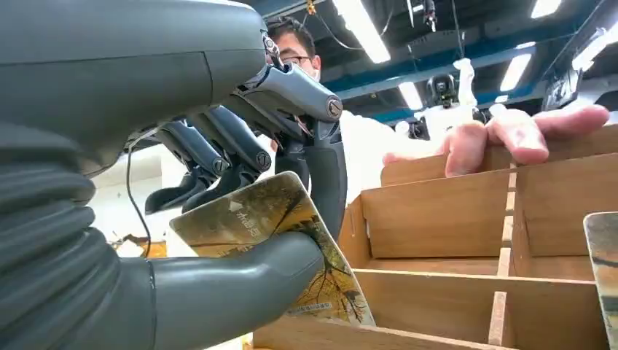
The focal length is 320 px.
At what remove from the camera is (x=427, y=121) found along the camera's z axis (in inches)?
75.77

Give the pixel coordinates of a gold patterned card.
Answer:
(251,212)
